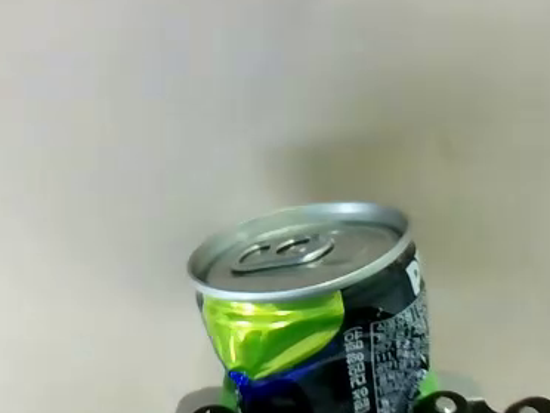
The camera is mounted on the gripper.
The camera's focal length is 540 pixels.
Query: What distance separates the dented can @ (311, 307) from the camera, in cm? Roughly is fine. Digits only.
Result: 11
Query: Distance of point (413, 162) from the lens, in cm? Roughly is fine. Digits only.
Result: 18
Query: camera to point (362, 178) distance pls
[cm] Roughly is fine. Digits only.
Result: 18
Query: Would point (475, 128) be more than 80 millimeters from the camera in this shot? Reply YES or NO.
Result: YES.
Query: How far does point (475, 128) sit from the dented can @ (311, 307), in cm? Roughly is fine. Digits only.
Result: 10
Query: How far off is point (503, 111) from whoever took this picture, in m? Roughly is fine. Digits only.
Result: 0.17
